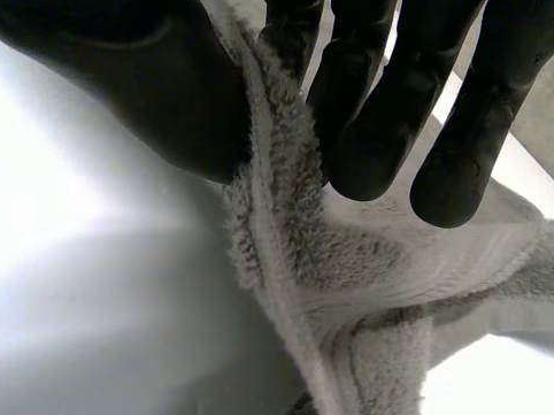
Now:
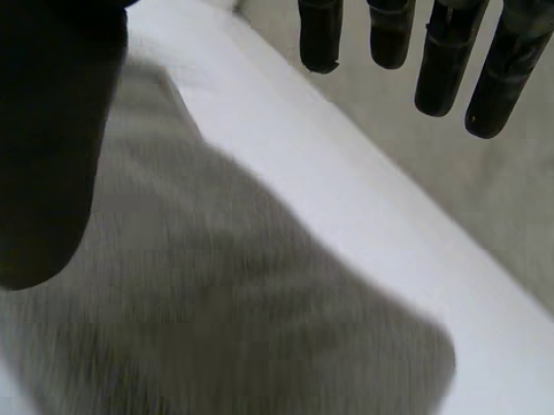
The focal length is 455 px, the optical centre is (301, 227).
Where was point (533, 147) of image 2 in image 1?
out of view
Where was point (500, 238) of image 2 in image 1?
out of view
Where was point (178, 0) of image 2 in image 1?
out of view
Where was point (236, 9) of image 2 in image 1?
out of view
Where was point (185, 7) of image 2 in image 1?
out of view
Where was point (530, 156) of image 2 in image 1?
out of view
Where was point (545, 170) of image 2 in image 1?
out of view
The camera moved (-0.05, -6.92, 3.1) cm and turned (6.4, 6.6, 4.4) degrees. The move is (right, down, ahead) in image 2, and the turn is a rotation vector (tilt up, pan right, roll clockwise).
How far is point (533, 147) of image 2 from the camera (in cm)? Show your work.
Same point in image 1: out of view, so can't triangulate
Estimated depth ~ 61.7 cm
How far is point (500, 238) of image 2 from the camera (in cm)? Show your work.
Same point in image 1: out of view, so can't triangulate
Estimated depth ~ 65.0 cm
